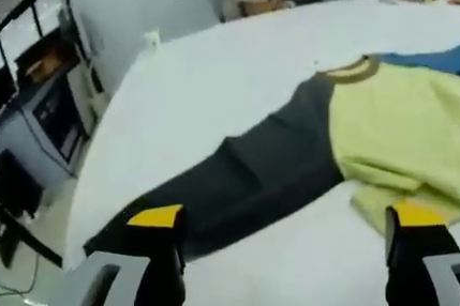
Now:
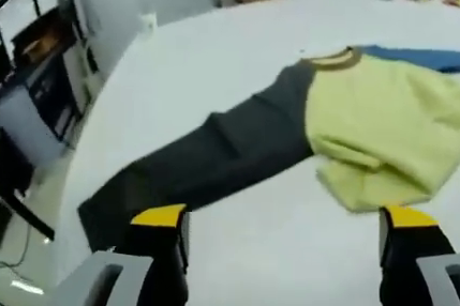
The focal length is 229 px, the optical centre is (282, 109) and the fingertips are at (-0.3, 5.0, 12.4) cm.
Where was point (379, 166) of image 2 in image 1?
[417, 187]
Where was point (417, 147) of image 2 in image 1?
[451, 161]
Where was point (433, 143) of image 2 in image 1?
out of view
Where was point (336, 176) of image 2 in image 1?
[372, 202]
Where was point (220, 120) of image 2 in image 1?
[235, 145]
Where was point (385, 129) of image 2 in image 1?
[416, 144]
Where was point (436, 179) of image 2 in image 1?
out of view
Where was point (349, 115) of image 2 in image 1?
[374, 130]
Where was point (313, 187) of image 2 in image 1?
[347, 216]
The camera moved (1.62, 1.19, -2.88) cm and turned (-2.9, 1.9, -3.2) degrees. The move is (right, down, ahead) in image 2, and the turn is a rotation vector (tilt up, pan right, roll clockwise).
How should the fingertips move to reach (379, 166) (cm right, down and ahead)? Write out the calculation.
In image 1: (417, 187)
Lens distortion: too large to triangulate
Depth by eye ≈ 23.1 cm
Right of the camera ≈ 10.6 cm
Down from the camera ≈ 6.3 cm
From the fingertips = (right, down, depth) - fingertips = (10.6, 6.3, 23.1) - (-0.3, 5.0, 12.4) = (10.9, 1.3, 10.7) cm
Is that point where the fingertips would close? no
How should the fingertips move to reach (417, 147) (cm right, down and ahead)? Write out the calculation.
In image 1: (451, 161)
Lens distortion: too large to triangulate
Depth by eye ≈ 23.7 cm
Right of the camera ≈ 16.1 cm
Down from the camera ≈ 4.5 cm
From the fingertips = (right, down, depth) - fingertips = (16.1, 4.5, 23.7) - (-0.3, 5.0, 12.4) = (16.4, -0.5, 11.3) cm
Is that point where the fingertips would close? no
